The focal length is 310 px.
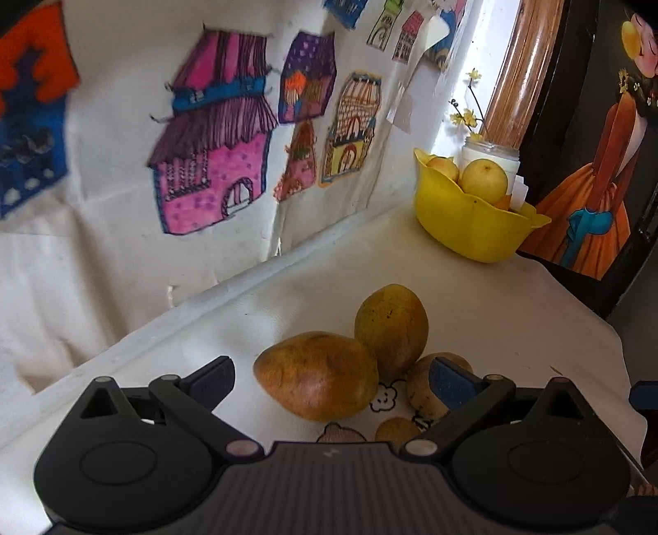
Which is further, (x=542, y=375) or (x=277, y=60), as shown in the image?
(x=542, y=375)

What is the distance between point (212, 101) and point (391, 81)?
0.655ft

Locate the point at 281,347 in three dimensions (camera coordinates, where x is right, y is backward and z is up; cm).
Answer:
(-2.8, -16.5, -3.5)

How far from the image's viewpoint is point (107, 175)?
10.0cm

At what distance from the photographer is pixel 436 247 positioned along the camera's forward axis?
0.395m

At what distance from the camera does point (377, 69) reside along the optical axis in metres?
0.217

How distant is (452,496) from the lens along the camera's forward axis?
0.141 ft

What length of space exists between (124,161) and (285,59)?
10.3 cm

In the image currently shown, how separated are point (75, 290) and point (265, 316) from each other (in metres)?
0.143

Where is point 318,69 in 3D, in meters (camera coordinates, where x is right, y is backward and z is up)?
(-0.009, -0.163, 0.141)

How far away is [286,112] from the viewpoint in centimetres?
16.3

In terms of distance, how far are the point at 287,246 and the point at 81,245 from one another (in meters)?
0.162

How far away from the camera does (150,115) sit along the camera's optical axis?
0.329ft

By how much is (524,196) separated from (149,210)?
0.469 meters

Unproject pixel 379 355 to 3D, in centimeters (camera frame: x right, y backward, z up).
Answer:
(3.1, -19.1, -4.5)

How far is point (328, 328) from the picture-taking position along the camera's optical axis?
9.31 inches

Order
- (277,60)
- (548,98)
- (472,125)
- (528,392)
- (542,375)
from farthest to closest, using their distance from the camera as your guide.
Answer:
(548,98) > (472,125) > (542,375) > (277,60) > (528,392)

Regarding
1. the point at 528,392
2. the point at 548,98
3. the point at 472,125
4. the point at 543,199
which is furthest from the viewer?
the point at 543,199

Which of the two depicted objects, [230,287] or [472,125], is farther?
[472,125]

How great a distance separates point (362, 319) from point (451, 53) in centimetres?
41.5

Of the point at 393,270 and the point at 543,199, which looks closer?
the point at 393,270

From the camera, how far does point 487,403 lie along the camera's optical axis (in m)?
0.077

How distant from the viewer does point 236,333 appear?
20.7 centimetres
